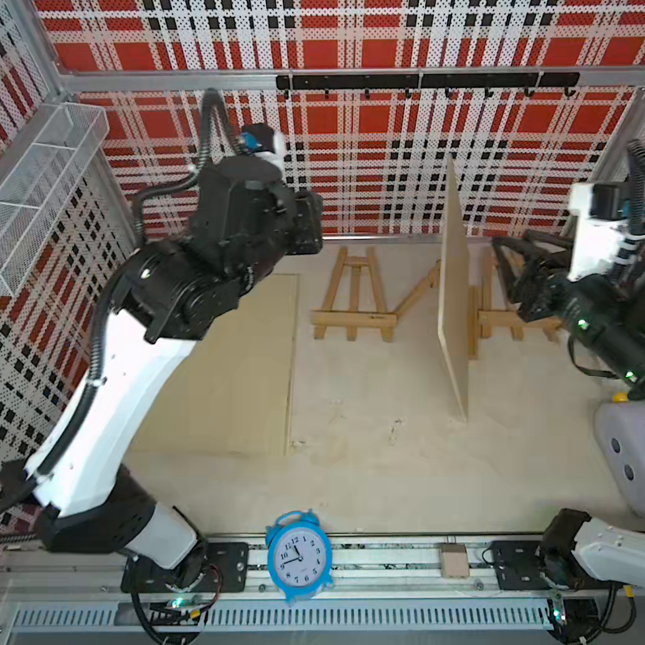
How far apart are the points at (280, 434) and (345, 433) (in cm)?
12.7
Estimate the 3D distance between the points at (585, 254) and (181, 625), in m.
0.796
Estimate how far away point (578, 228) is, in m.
0.420
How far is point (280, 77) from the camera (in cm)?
89.0
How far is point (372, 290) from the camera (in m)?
1.139
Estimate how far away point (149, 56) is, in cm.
88.8
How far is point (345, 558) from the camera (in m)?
0.774
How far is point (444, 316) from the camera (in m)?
0.676
